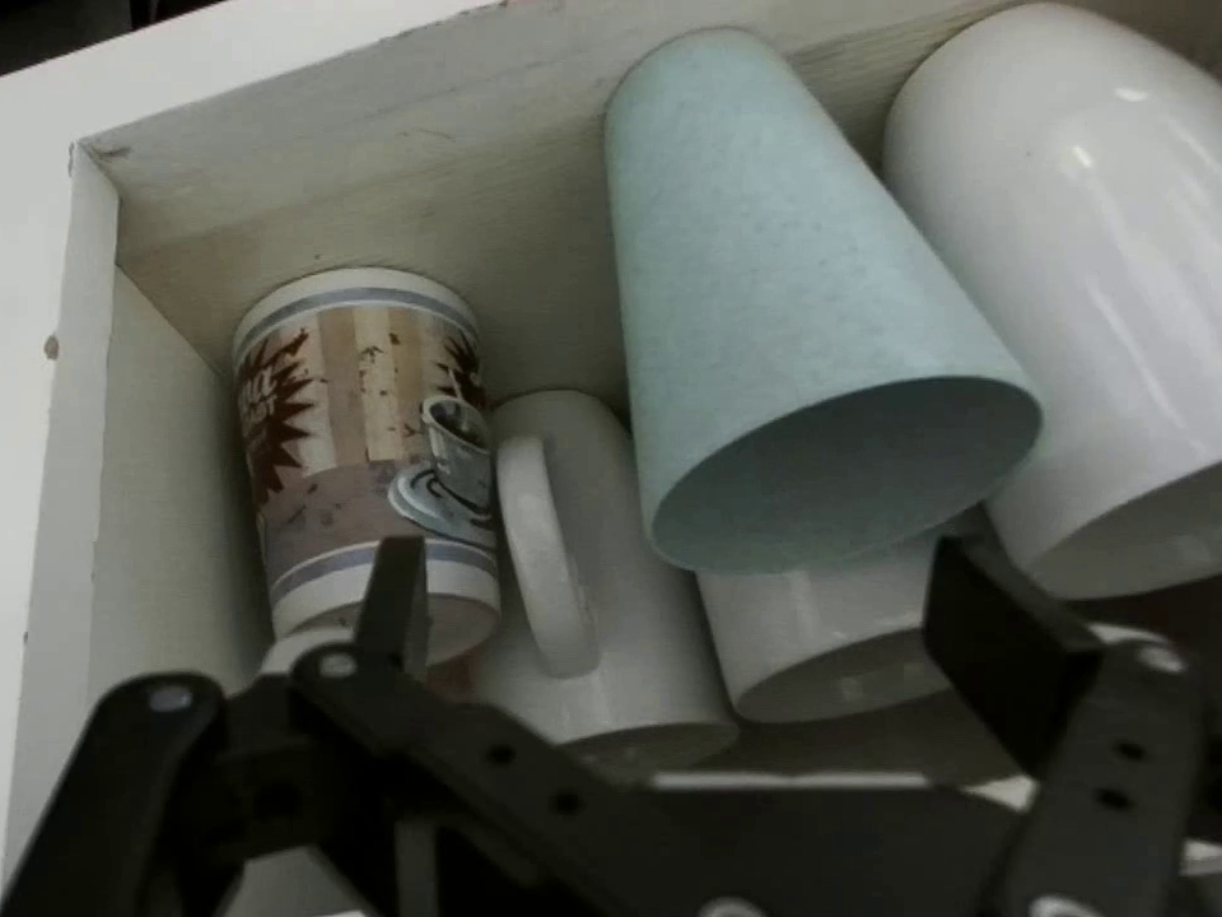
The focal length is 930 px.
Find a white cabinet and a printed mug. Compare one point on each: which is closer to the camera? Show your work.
White cabinet: pixel (0, 319), depth ≈ 22.3 cm
Printed mug: pixel (368, 446), depth ≈ 27.1 cm
Depths: 22.3 < 27.1
Closer to the camera: white cabinet
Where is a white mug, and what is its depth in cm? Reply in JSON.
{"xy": [612, 572], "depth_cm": 31.3}
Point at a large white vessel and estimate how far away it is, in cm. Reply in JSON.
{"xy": [1108, 254], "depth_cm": 20.9}
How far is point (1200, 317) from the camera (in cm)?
19.4
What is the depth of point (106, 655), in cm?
21.0
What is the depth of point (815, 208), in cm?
20.8
